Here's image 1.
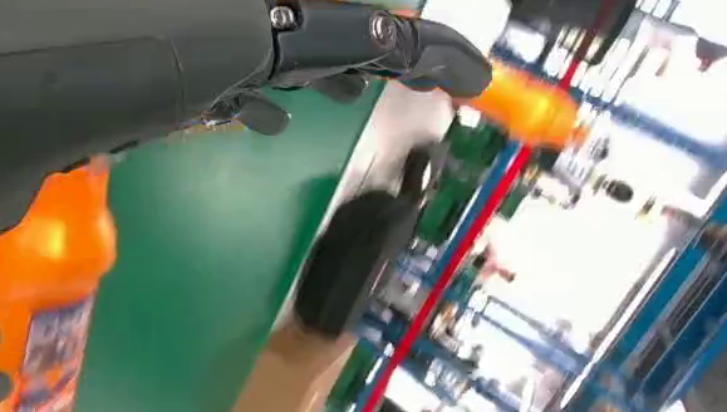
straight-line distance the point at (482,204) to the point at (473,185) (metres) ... 0.10
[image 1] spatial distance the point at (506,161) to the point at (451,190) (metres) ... 0.27
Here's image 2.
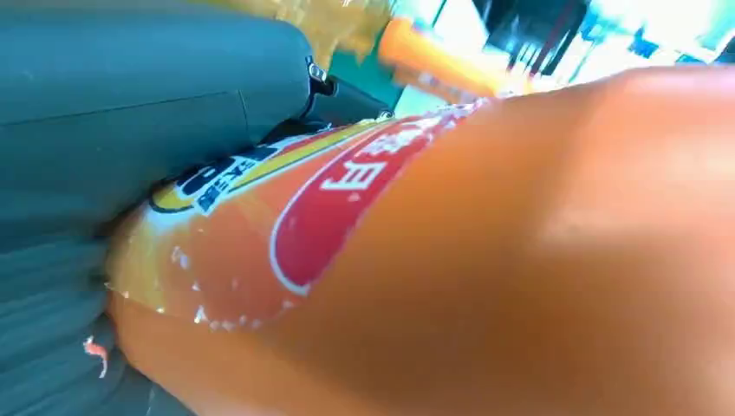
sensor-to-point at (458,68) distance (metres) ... 0.54
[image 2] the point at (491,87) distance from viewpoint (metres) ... 0.54
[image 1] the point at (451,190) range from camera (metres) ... 2.34
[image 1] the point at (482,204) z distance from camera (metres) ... 2.27
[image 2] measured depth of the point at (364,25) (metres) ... 0.52
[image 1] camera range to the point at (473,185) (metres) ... 2.31
